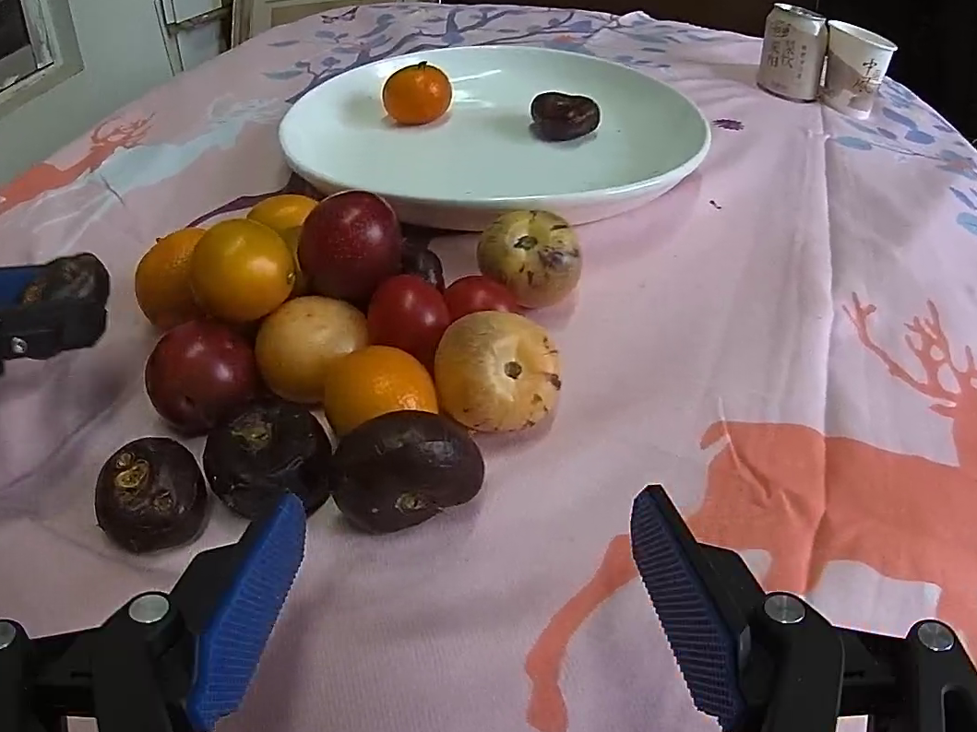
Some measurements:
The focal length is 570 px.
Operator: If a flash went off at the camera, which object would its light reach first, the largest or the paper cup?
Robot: The largest
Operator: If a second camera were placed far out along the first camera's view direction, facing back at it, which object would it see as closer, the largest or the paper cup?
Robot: The paper cup
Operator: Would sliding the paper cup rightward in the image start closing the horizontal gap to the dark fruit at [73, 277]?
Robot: No
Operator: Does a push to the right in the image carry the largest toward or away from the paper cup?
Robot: Toward
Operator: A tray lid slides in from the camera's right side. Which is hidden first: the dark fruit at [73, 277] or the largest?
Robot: The largest
